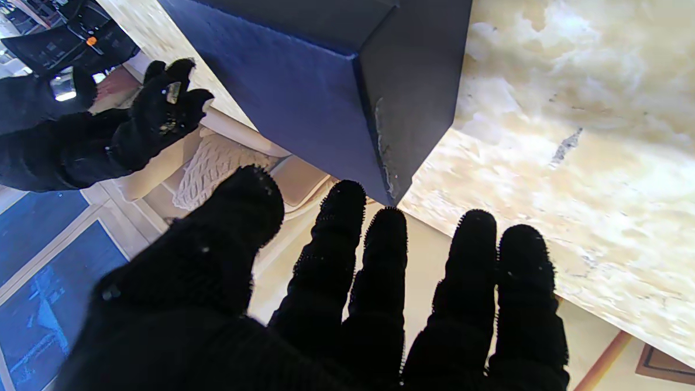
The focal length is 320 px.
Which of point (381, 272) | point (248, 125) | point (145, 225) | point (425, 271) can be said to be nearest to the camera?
point (381, 272)

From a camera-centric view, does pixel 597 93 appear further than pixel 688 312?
No

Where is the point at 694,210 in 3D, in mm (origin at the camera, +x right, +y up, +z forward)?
(186, -8, 166)

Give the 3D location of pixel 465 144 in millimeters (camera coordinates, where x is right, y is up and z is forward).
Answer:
(93, 40, 252)

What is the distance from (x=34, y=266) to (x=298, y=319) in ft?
2.342

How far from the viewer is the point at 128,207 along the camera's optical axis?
59.7 centimetres

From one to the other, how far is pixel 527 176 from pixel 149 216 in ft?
1.953

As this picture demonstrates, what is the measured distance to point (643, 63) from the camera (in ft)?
0.433

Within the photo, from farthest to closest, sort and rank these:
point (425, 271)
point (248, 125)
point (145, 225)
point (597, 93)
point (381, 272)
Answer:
point (248, 125) > point (145, 225) > point (425, 271) > point (597, 93) > point (381, 272)

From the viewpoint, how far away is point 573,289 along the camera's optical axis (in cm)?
31.7

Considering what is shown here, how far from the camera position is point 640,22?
4.82 inches

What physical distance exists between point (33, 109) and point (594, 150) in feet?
0.990

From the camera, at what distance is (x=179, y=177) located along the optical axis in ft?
2.052

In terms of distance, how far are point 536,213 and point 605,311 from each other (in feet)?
0.485

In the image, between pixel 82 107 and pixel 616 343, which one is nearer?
pixel 82 107

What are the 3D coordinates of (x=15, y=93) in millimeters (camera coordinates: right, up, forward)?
(-166, 51, 160)

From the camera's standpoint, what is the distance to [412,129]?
0.176 m

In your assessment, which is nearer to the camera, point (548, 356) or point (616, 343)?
point (548, 356)

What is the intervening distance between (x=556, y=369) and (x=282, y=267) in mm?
432

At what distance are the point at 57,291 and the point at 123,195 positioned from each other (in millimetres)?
189

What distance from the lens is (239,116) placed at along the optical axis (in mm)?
642

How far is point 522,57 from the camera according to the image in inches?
6.54

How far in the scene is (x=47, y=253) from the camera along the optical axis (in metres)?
0.571
